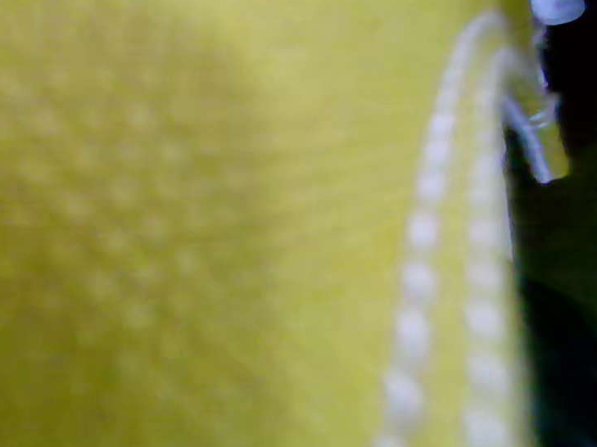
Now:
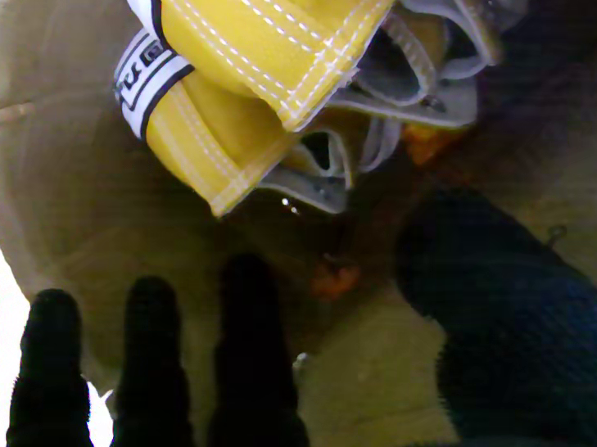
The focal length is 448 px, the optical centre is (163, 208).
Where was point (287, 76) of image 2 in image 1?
moved
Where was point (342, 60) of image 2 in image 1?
moved
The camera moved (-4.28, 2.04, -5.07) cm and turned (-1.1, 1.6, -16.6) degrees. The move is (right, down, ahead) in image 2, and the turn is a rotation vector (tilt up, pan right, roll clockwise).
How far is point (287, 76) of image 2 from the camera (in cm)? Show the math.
Match in image 1: it moved, so can't triangulate
Estimated depth ~ 9.4 cm
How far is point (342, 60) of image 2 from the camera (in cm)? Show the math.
Match in image 1: it moved, so can't triangulate
Estimated depth ~ 8.7 cm
